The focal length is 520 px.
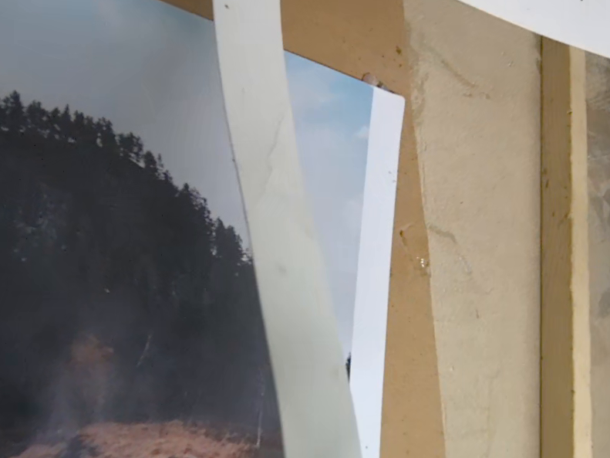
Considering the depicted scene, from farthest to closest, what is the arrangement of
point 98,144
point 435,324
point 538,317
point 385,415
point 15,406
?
point 538,317
point 435,324
point 385,415
point 98,144
point 15,406

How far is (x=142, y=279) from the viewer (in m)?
0.182

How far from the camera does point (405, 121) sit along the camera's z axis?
241 mm

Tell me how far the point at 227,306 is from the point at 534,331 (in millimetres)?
167

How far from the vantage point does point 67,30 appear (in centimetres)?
18.7

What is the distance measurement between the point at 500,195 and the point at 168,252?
0.558ft

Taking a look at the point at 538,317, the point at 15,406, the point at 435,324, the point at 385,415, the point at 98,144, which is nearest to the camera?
the point at 15,406

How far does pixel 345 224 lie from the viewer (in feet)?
0.713

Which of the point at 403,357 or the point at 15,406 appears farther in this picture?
the point at 403,357

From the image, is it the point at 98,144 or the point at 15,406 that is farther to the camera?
the point at 98,144

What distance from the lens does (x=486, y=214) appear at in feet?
0.846

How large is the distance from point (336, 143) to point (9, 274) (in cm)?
12.2

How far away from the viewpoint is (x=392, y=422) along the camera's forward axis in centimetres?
21.2

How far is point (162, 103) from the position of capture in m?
0.195

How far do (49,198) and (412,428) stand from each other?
158mm

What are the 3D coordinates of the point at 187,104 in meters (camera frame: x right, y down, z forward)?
(-0.040, -0.041, 0.198)

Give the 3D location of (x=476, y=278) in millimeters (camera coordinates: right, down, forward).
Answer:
(87, 23, 248)

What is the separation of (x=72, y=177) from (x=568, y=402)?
0.765 ft

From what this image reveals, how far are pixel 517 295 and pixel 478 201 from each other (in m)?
0.051

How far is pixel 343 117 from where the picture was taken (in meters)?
0.225

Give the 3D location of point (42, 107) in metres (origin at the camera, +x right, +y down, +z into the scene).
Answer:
(-0.080, -0.034, 0.180)

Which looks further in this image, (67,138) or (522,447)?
(522,447)

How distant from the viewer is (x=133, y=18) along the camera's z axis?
196 millimetres
